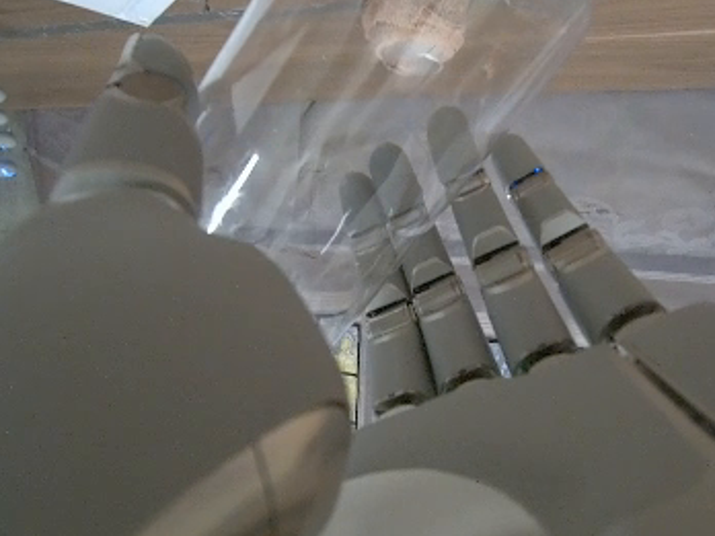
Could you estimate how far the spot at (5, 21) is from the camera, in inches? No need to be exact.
18 inches.
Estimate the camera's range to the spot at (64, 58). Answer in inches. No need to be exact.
22 inches.
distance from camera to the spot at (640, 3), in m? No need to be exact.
0.34 meters.
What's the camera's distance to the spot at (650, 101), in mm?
533 millimeters.
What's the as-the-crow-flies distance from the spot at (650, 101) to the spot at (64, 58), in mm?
694 millimeters.
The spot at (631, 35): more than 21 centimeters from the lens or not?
Yes.
